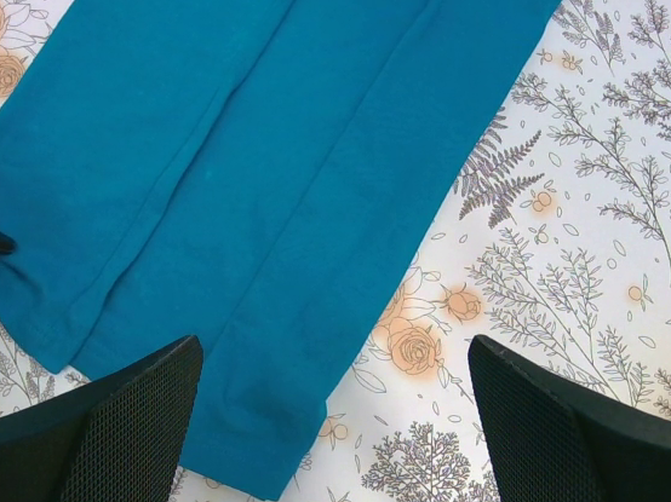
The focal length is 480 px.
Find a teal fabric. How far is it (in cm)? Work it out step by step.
Position in the image: (242, 196)
Edges: (46, 45), (414, 251)
Apparent size = sqrt((414 - 46)^2 + (251 - 45)^2) = 422 px
True size ≈ 24.9 cm
Depth = focal length * true size / apparent size = 480 * 24.9 / 422 = 28.3 cm
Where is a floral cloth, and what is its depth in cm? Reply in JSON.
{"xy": [573, 243], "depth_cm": 28.6}
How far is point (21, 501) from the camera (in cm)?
6.6
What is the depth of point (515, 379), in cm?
11.1
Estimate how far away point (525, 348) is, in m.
0.276
